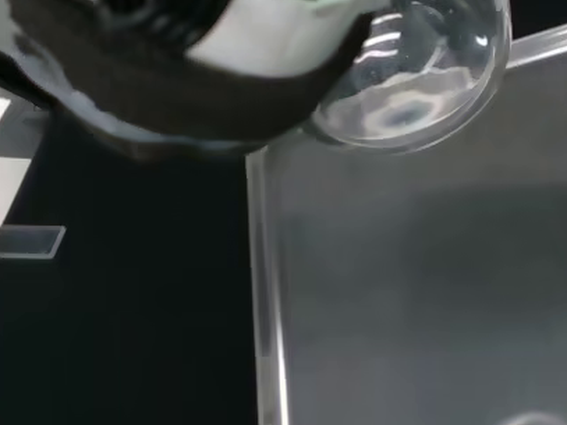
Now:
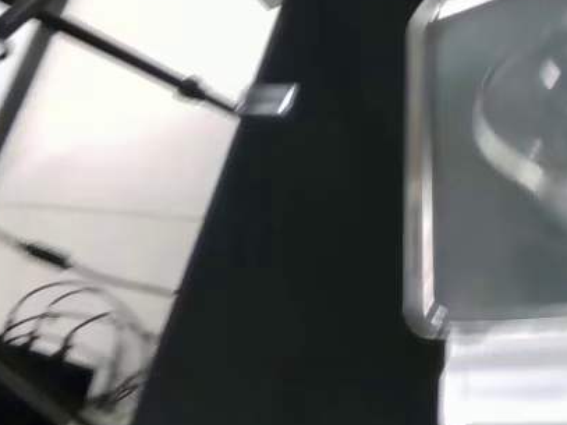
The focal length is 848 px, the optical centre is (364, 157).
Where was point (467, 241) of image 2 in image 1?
[327, 409]
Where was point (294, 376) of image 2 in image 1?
out of view
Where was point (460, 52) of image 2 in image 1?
[297, 189]
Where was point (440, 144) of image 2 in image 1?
[282, 292]
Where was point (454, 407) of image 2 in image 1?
out of view
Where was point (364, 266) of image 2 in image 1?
out of view
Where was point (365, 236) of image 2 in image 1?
[158, 414]
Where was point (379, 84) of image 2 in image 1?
[173, 230]
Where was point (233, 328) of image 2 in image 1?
out of view
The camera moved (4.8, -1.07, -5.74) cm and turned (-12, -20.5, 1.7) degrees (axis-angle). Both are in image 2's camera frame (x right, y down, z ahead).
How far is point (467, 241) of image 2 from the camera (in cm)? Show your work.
In image 1: (327, 409)
Lens distortion: small
With the camera's turn undone = (327, 409) rotated by (12, 20.5, -1.7) degrees = (641, 227)
Shift in x = 641 - 467 = 174 px
Pixels from centre = 641 - 364 = 277 px
Depth = (focal length · move right - pixels from centre · move ahead) / shift = (848 · 4.8 - 277 · (-5.74)) / 174 = (4070.4 - (-1589.98)) / 174 = 5660.38 / 174 = 32.5 cm
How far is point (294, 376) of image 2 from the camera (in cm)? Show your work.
In image 1: out of view, so can't triangulate
Depth ≈ 42.1 cm
